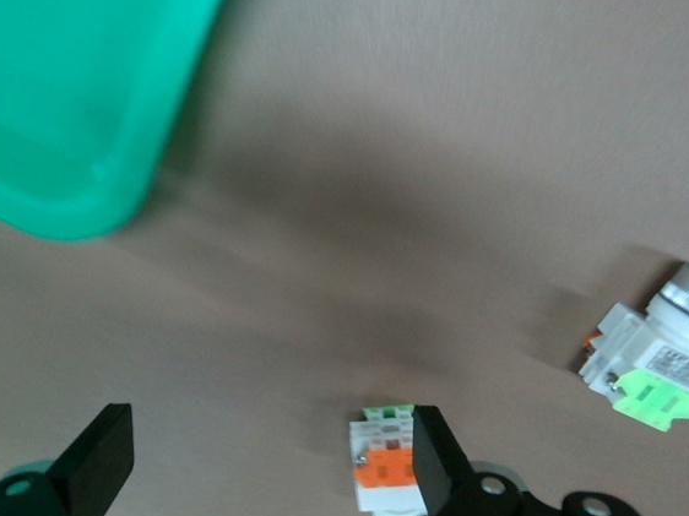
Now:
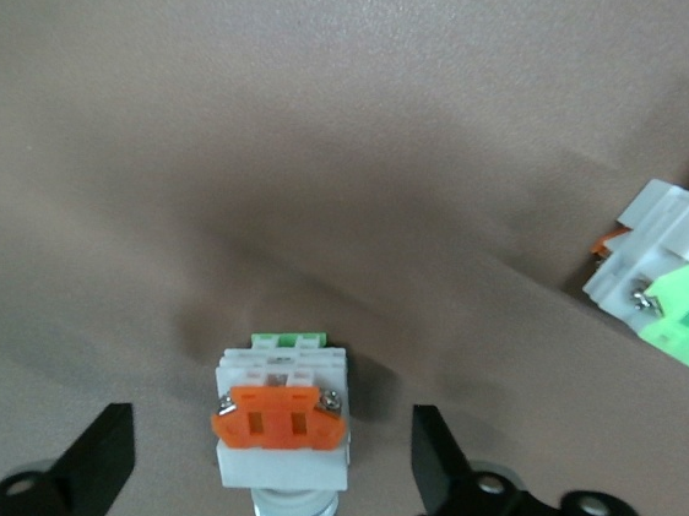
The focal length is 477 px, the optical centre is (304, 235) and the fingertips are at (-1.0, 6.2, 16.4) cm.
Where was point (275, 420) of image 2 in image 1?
[394, 469]
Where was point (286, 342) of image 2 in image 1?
[389, 414]
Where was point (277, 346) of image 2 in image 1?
[384, 417]
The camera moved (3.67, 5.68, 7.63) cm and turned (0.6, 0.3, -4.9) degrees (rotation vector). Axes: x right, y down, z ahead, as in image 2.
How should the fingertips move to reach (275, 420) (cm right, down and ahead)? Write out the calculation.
In image 1: (394, 469)
Lens distortion: small
With the camera's turn undone = (394, 469) rotated by (-0.6, -0.3, 4.9) degrees = (371, 482)
Shift in x = 371 - 275 = 96 px
Pixels from centre = 371 - 304 = 67 px
Depth = (focal length * move right - pixels from centre * move ahead) / shift = (477 * 3.67 - 67 * 7.63) / 96 = (1750.59 - 511.21) / 96 = 1239.38 / 96 = 12.9 cm
Right of the camera = (x - centre x) * depth / focal length = (275 - 304) * 12.9 / 477 = -0.8 cm
Down from the camera = (y - centre y) * depth / focal length = (420 - 235) * 12.9 / 477 = 5.0 cm
From the fingertips = (right, down, depth) - fingertips = (-0.8, 5.0, 12.9) - (-1.0, 6.2, 16.4) = (0.2, -1.2, -3.5) cm
Is that point where the fingertips would close? maybe
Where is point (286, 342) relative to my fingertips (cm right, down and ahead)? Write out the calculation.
In image 1: (389, 414)
Lens distortion: small
With the camera's turn undone = (389, 414) rotated by (-0.6, -0.3, 4.9) degrees = (371, 426)
Shift in x = 371 - 286 = 85 px
Pixels from centre = 371 - 304 = 67 px
Depth = (focal length * move right - pixels from centre * move ahead) / shift = (477 * 3.67 - 67 * 7.63) / 85 = (1750.59 - 511.21) / 85 = 1239.38 / 85 = 14.6 cm
Right of the camera = (x - centre x) * depth / focal length = (286 - 304) * 14.6 / 477 = -0.6 cm
Down from the camera = (y - centre y) * depth / focal length = (342 - 235) * 14.6 / 477 = 3.3 cm
From the fingertips = (right, down, depth) - fingertips = (-0.6, 3.3, 14.6) - (-1.0, 6.2, 16.4) = (0.4, -2.9, -1.8) cm
Is that point where the fingertips would close? no
